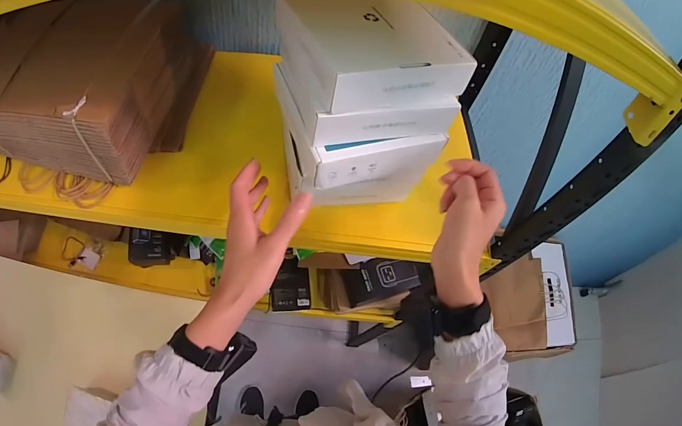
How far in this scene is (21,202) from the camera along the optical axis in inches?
17.59

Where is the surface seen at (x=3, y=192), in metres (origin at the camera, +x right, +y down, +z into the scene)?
(-0.607, -0.045, 0.438)

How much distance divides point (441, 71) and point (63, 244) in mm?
1098

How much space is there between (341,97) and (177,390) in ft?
1.121

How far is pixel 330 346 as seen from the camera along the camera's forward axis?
150.4 cm

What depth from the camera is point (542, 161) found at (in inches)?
18.49

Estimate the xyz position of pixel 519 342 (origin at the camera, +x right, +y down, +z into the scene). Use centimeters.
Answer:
(67.2, 45.2, 114.1)

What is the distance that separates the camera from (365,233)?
1.809 ft

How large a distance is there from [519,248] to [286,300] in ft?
1.873

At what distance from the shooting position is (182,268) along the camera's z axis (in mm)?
925

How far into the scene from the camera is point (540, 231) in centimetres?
46.4

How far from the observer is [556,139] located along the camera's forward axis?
1.488ft

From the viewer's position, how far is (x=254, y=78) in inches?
25.85

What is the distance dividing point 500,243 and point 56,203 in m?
0.734

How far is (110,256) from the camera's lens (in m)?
0.878

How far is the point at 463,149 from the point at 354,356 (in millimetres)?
1128

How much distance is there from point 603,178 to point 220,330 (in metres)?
0.474

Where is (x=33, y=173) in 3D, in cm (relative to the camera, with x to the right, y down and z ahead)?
(-52.8, -7.6, 45.4)
